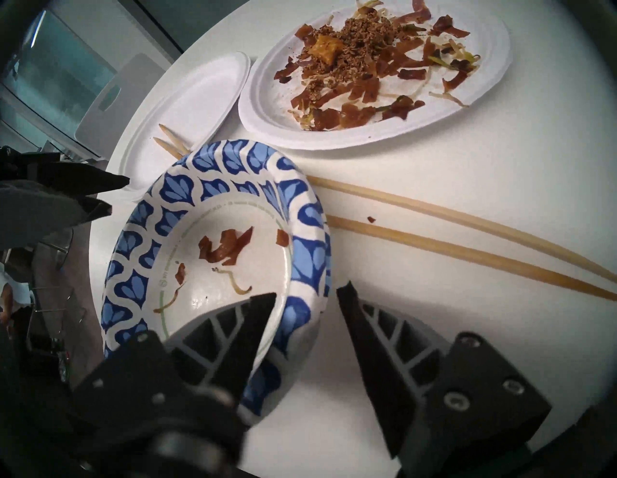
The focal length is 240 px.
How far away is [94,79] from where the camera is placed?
2015mm

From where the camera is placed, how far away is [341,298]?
0.386 ft

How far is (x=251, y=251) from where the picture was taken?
0.166 metres

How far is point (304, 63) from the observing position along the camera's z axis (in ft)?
0.773

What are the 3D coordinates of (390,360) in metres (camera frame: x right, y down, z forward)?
(0.026, 0.038, 0.067)

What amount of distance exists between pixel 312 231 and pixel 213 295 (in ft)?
0.356

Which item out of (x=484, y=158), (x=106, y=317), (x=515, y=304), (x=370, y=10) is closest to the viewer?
(x=515, y=304)

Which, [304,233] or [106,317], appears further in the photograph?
[106,317]

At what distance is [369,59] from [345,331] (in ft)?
0.731

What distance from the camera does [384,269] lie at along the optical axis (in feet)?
0.418

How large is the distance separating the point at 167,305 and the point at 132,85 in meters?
1.048

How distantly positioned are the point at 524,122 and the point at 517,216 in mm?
70

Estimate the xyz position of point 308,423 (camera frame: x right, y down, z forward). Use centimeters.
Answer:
(0.1, 10.1, 11.2)

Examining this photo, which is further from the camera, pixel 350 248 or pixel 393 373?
pixel 350 248

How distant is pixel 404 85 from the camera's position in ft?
0.561

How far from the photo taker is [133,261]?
173mm

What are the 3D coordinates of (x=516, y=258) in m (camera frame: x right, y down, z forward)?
(0.104, 0.012, 0.101)

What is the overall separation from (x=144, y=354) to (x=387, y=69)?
0.243m

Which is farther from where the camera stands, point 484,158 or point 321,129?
point 321,129

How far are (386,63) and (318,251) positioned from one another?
7.33 inches

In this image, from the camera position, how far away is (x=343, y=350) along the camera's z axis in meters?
0.120

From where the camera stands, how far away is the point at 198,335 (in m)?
0.079

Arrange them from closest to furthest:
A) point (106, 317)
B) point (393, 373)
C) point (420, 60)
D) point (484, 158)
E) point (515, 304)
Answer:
point (393, 373)
point (515, 304)
point (484, 158)
point (106, 317)
point (420, 60)
